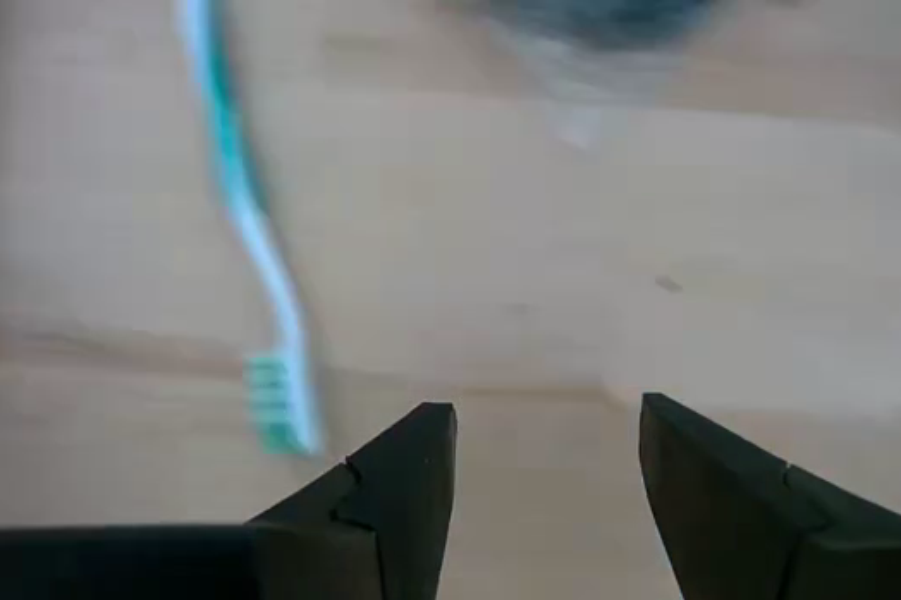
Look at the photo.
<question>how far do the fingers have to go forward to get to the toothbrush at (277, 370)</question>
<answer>roughly 66 mm</answer>
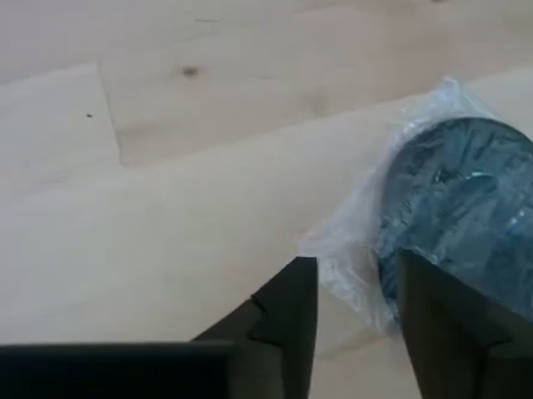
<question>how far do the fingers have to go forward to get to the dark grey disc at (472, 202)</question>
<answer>roughly 50 mm</answer>
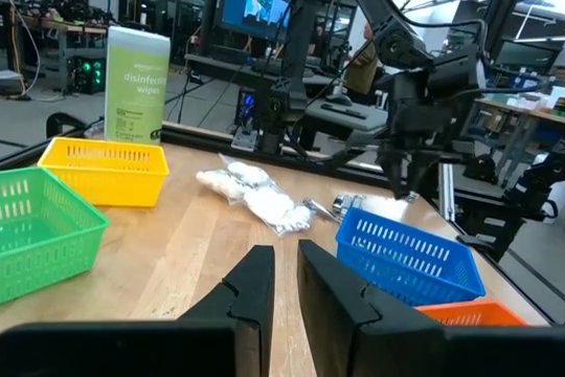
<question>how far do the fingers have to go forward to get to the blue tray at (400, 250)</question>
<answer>roughly 298 mm</answer>
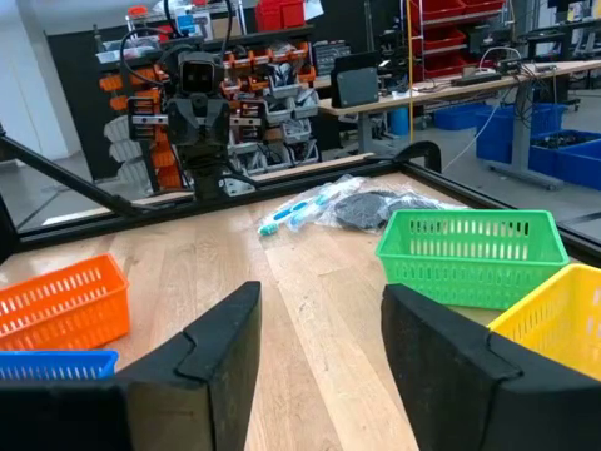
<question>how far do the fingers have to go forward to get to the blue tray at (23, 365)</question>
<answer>roughly 163 mm</answer>
